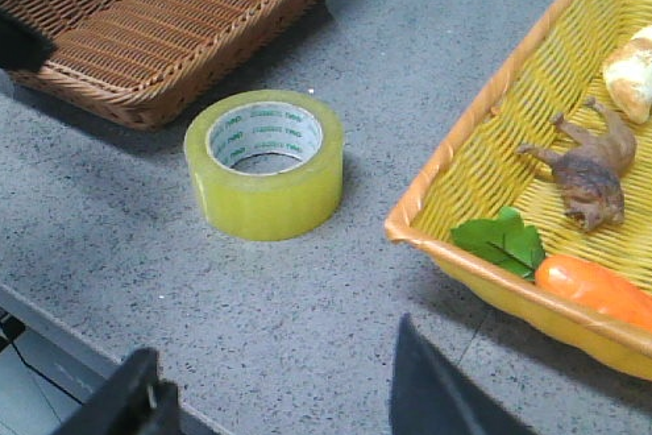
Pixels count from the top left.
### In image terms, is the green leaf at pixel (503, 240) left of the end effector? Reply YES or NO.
NO

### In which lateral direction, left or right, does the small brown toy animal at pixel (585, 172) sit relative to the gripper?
right

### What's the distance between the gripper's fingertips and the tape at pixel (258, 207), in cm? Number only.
31.0

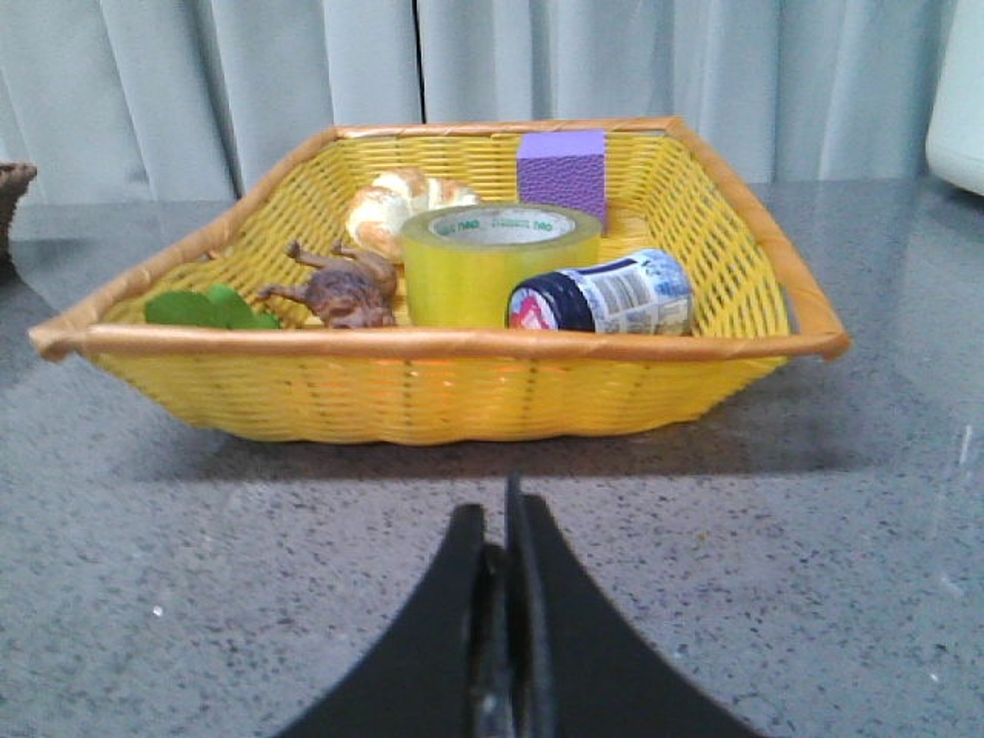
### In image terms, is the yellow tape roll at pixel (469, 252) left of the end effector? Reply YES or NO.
YES

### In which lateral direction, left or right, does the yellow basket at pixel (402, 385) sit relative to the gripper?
left

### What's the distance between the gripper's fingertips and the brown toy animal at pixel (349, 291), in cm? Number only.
29.1

